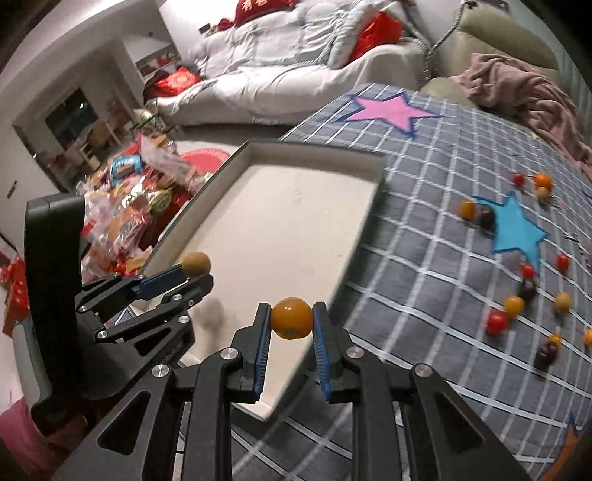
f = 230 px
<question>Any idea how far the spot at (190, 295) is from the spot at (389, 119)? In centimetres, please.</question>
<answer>They're about 42.3 cm apart.</answer>
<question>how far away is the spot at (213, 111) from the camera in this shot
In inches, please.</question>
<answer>Looks like 59.2 in.</answer>
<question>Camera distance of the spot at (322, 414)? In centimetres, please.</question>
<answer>The spot at (322, 414) sits about 13.7 cm away.</answer>
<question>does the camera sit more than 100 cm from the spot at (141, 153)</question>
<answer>No</answer>
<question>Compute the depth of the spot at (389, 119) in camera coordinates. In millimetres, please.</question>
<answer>Maybe 360 mm.</answer>
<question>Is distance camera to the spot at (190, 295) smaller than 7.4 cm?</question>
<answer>No</answer>
